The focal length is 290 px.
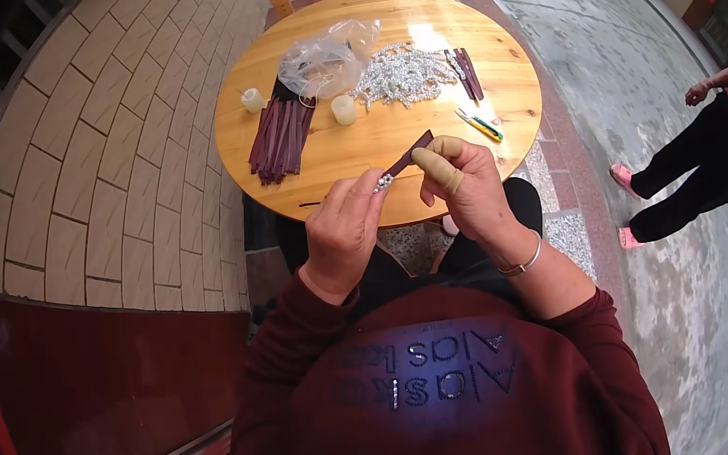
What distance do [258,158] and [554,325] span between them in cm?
54.1

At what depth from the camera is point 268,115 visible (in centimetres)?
53.0

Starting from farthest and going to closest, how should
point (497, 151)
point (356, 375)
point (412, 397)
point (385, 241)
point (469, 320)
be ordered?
point (385, 241) > point (497, 151) > point (469, 320) > point (356, 375) > point (412, 397)

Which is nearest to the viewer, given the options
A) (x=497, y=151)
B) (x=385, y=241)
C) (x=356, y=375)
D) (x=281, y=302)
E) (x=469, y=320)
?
(x=356, y=375)

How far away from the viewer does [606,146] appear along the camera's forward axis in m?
1.050

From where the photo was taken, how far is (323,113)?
1.733ft

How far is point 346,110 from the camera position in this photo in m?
0.486

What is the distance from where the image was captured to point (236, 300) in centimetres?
89.7

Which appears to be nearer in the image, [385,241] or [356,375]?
[356,375]

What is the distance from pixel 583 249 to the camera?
34.18 inches

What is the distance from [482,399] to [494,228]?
147 millimetres

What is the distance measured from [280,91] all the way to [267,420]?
583 millimetres

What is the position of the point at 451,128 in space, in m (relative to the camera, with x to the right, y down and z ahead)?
(0.157, -0.184, 0.487)

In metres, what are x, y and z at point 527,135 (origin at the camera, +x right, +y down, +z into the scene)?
(0.310, -0.185, 0.466)

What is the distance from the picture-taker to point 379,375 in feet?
0.754

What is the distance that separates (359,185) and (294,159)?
0.299 m

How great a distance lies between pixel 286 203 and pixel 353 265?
27.9 centimetres

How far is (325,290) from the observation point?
0.879 feet

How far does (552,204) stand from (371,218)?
3.233 feet

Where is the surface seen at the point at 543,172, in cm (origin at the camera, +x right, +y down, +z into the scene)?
(71.6, -23.7, 96.8)

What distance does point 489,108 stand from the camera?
49.1 centimetres

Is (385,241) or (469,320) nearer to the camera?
(469,320)
